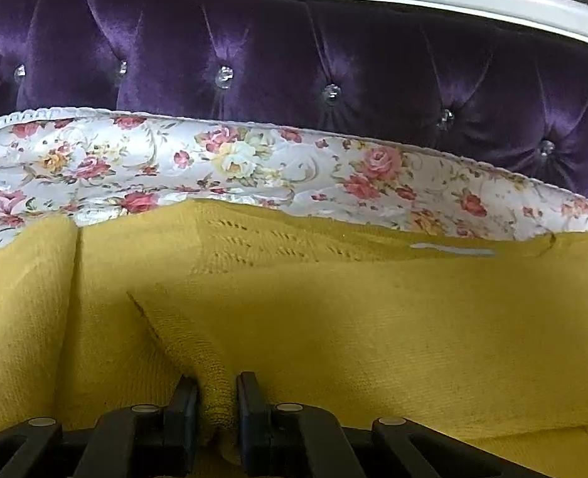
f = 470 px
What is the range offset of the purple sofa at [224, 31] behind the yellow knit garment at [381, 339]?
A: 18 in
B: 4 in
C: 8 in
C: 8 in
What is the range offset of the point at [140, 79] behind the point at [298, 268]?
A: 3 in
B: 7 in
B: 7 in
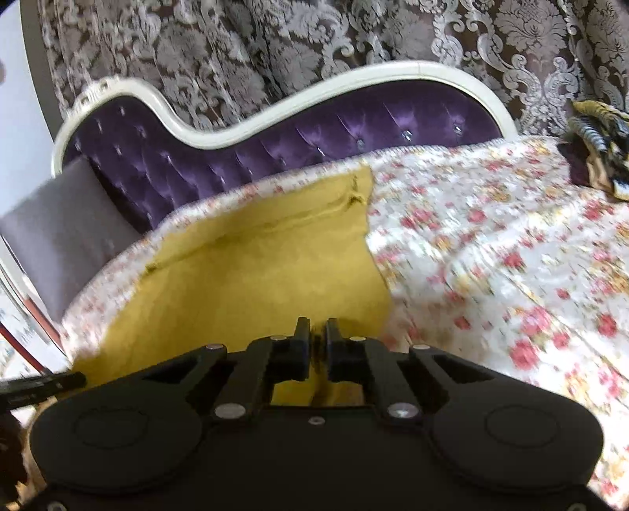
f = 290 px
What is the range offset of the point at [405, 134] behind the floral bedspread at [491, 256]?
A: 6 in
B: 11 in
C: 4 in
B: 11 in
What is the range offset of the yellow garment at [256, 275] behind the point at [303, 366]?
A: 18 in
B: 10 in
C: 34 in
B: 10 in
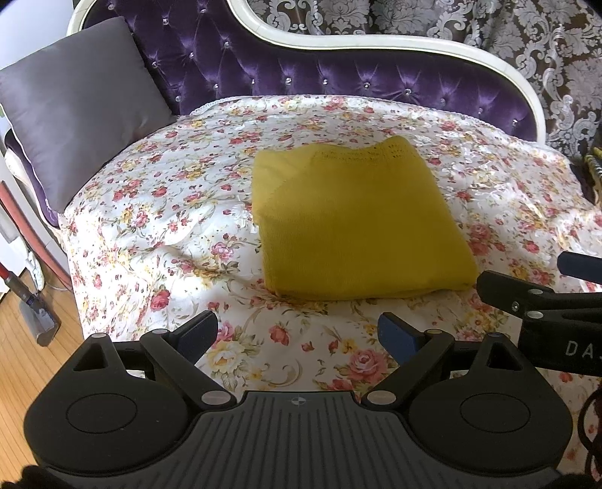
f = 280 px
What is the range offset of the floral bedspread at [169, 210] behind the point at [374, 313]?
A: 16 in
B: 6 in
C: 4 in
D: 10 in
B: 6 in
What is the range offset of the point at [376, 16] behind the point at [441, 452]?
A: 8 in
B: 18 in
B: 18 in
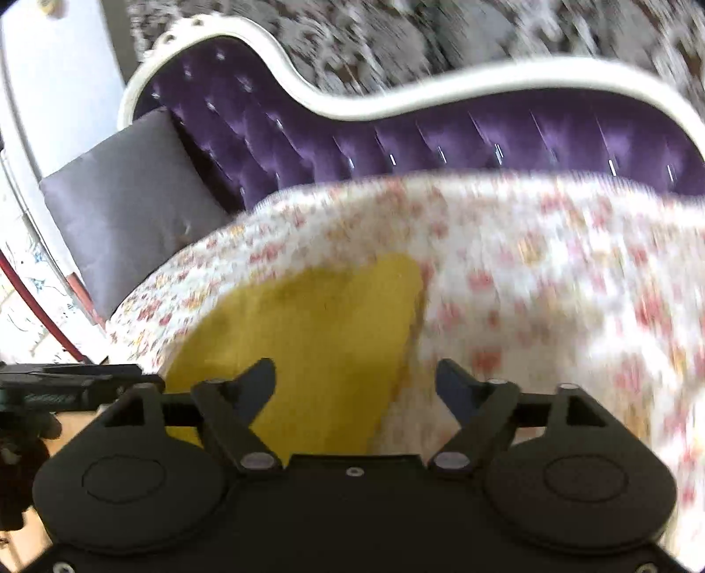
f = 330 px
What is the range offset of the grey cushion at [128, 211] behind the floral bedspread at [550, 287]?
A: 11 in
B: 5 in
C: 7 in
A: 11 in
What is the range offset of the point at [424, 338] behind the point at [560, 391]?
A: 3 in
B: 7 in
B: 7 in
